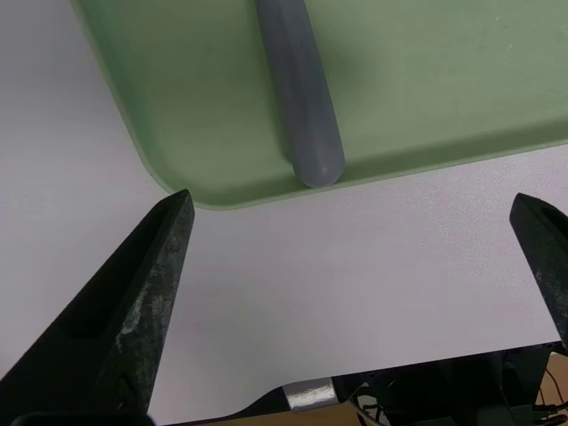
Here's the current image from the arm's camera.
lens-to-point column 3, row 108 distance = 208 mm
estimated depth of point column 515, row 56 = 176 mm
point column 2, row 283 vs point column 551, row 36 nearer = point column 551, row 36
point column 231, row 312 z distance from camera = 256 mm
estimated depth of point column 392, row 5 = 171 mm
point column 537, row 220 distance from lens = 104 mm
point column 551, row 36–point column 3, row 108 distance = 246 mm
